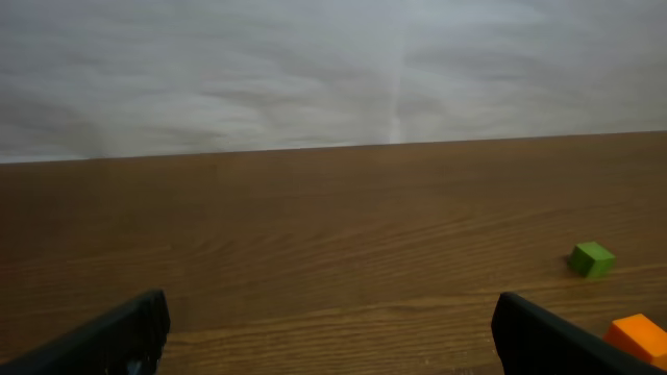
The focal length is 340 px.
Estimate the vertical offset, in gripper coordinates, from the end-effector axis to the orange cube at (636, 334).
It's 9.9 cm down in the gripper's frame.
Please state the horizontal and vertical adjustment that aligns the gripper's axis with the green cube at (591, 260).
It's 27.3 cm right and 15.1 cm down in the gripper's frame.
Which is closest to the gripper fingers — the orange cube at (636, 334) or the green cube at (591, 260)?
Looks like the orange cube.
